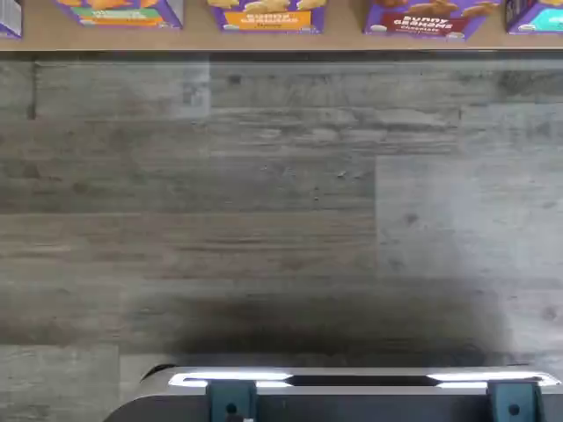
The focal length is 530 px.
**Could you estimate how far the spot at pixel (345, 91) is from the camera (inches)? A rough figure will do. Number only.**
31

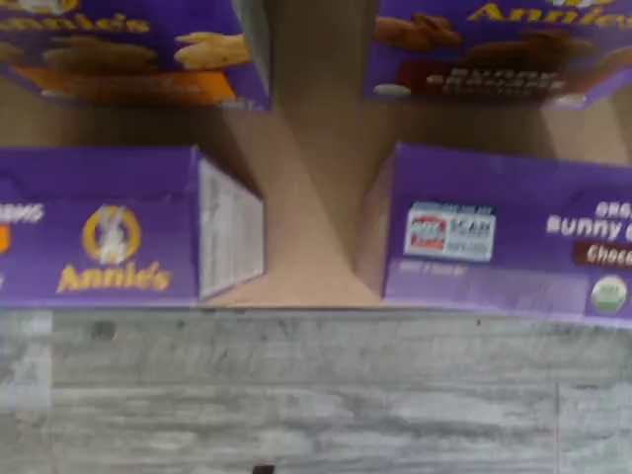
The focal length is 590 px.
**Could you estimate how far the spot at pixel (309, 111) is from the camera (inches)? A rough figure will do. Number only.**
15

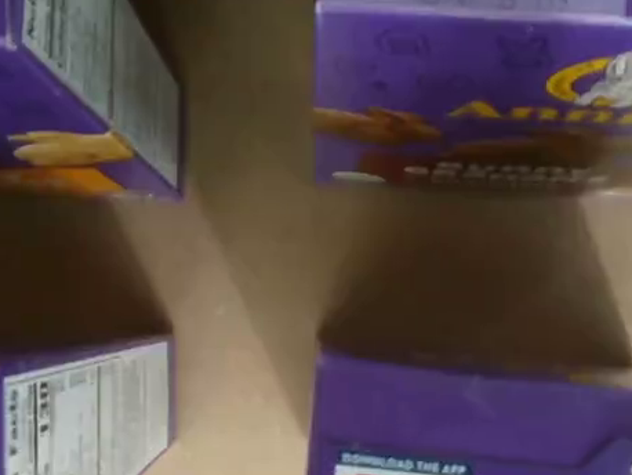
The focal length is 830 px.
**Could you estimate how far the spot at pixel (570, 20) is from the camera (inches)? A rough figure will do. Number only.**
6

